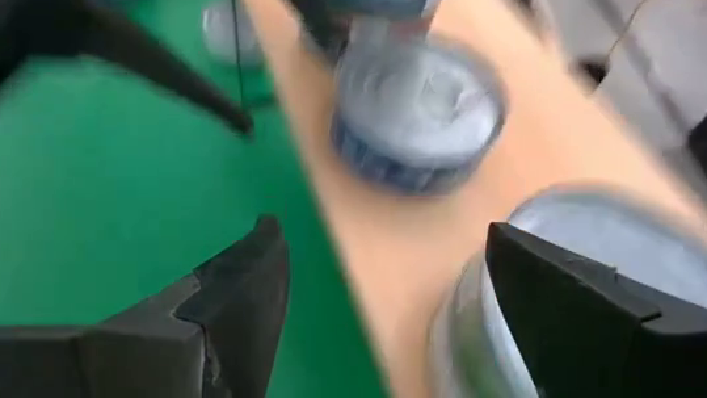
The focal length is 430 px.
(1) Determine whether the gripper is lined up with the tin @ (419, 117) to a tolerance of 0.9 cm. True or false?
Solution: False.
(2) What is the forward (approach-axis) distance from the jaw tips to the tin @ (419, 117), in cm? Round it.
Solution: Roughly 10 cm ahead of the tips.
